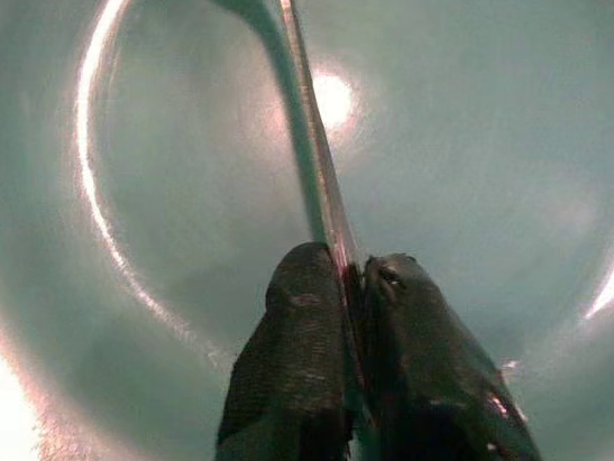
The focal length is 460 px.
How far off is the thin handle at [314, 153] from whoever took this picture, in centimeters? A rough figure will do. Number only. 11
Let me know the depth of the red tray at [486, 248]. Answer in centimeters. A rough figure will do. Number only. Not visible
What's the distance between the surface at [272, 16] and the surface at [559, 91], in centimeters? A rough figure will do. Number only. 7
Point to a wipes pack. Can't see any wipes pack
